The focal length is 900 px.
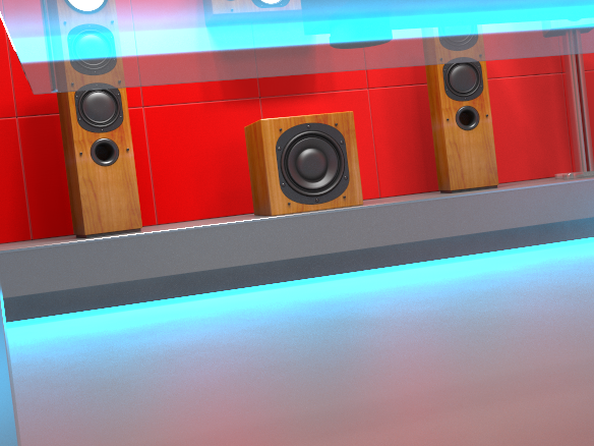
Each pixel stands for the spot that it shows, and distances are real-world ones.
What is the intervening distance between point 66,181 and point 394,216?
1.40 metres

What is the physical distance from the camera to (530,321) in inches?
77.7

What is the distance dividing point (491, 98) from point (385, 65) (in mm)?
3399

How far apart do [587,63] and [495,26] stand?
12.6 feet

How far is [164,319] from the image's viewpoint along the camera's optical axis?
276cm

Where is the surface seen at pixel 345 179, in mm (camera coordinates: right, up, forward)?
(196, 175, 3636)

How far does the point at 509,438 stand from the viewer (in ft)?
3.83

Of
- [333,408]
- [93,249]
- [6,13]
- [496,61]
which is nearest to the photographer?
[6,13]

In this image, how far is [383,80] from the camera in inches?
161

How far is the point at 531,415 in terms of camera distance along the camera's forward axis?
49.4 inches

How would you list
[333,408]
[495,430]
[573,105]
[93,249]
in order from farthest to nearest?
[573,105]
[93,249]
[333,408]
[495,430]

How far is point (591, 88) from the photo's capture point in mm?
4330

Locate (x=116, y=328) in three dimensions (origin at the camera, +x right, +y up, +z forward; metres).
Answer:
(-0.52, -0.31, 2.69)

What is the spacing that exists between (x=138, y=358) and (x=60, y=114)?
1.56 metres

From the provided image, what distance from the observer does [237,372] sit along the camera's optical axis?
1826 mm

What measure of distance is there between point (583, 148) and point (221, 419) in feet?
8.98

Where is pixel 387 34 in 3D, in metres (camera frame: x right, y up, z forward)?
(0.07, 0.15, 0.73)

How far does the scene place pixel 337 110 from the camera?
13.2ft

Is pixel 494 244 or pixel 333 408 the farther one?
pixel 494 244

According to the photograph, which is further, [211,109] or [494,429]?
[211,109]

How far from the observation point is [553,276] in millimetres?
2649

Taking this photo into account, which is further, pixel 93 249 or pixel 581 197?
pixel 581 197

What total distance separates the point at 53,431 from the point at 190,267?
1591mm
